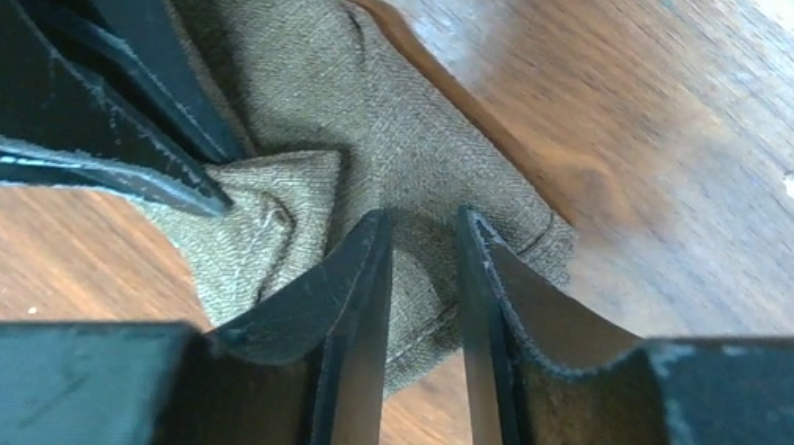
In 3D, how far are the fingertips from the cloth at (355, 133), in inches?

1.1 inches

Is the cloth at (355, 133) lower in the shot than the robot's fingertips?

no

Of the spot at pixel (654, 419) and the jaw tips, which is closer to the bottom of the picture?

the spot at pixel (654, 419)

